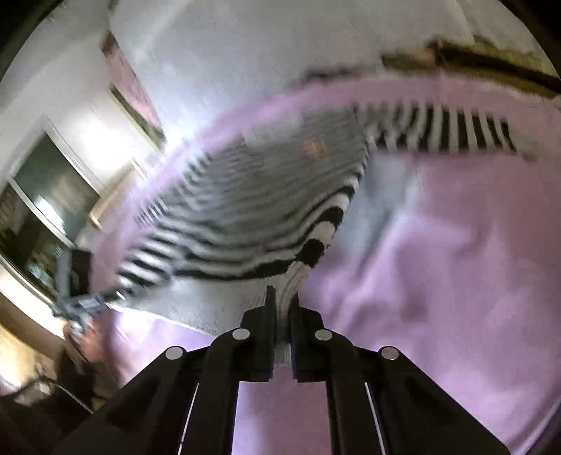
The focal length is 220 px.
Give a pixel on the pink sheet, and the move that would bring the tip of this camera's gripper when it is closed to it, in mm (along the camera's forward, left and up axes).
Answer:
(455,262), offset (10, -145, 15)

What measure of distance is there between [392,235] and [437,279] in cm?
6.0

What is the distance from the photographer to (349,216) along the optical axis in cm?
22.5

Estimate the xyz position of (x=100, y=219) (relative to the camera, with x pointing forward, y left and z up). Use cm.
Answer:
(123.0, 143.3, 13.3)

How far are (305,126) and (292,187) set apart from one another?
0.199m

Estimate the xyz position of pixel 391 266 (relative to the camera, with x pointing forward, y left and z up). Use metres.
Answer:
(0.171, -0.094, -0.026)

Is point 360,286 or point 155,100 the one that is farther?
point 155,100

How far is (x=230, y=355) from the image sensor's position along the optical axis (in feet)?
0.217

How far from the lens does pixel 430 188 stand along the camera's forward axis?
192 millimetres

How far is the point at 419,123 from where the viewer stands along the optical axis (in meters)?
0.256

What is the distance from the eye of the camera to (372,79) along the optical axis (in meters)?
0.375

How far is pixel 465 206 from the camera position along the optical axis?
0.523ft

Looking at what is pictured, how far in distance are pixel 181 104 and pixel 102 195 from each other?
1.143 meters

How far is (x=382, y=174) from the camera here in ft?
0.780

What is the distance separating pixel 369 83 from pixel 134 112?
1.751m

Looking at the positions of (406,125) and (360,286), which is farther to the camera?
(406,125)

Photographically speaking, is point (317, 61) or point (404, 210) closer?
point (404, 210)

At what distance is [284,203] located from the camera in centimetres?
28.7

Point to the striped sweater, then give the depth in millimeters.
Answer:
(245, 210), 317 millimeters
